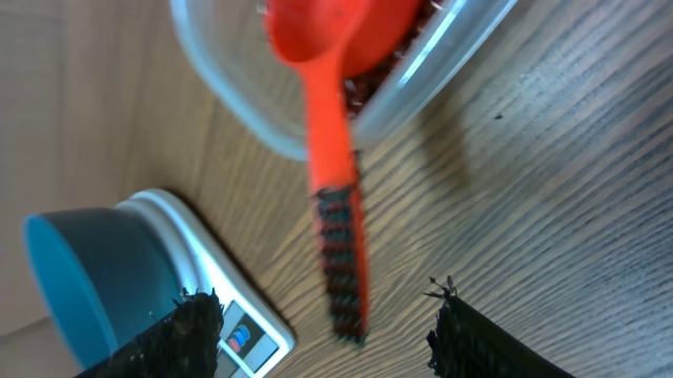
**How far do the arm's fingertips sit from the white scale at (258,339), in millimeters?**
223

